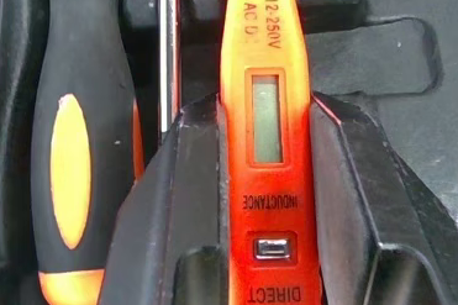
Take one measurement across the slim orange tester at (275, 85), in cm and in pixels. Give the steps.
Actual size ≈ 1.7 cm
Edge pixels: (221, 87), (308, 84)
Size in the image = √((308 − 221)² + (87 − 84)²) = 87 px
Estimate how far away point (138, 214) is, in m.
0.065
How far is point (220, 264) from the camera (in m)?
0.060
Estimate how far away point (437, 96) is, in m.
0.116
